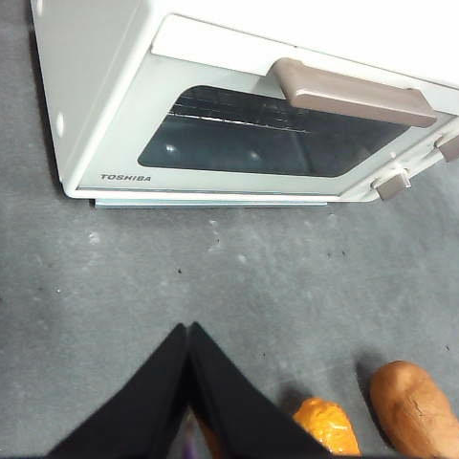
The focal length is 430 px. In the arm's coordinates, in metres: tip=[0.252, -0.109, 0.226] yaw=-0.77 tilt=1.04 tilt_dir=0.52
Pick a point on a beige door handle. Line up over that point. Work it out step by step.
Beige door handle: pixel (310, 88)
Where the gripper would land: (50, 448)
Offset right in the image ≈ 0.074 m
Offset up in the image ≈ 0.157 m
Image right, in the arm's axes = (cos(yaw), sin(yaw)) = (cos(-0.77), sin(-0.77)) = (0.718, -0.696)
Image up, in the arm's axes = (-sin(yaw), cos(yaw)) = (0.696, 0.718)
Move = offset right × image right + offset up × image up = 0.074 × (0.718, -0.696) + 0.157 × (0.696, 0.718) = (0.162, 0.061) m
New position = tip + move = (0.252, -0.109) + (0.162, 0.061) = (0.414, -0.048) m
Length of the move = √(0.162² + 0.061²) = 0.173 m
Lined up already (within 0.02 m)? 0.173 ≥ 0.02, so no
